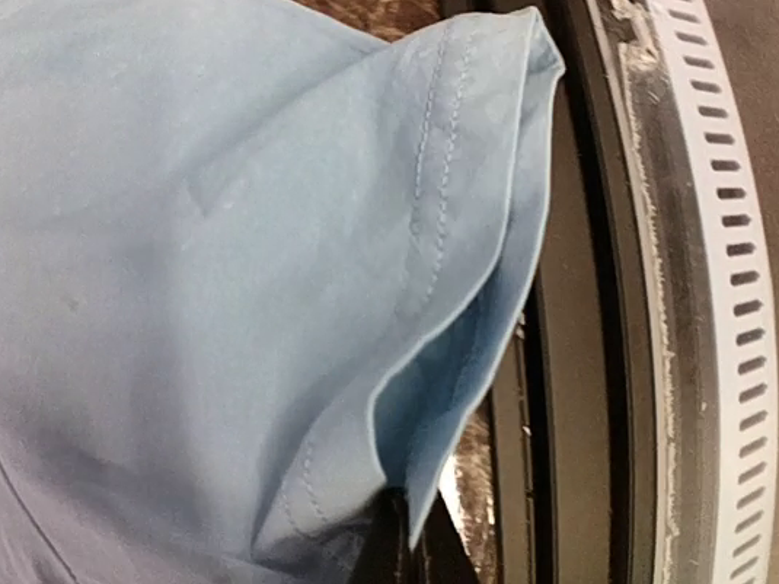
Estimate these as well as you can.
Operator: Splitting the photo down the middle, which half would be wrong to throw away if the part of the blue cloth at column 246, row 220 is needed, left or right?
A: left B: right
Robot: A
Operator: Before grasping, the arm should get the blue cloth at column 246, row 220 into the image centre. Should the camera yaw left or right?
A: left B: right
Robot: A
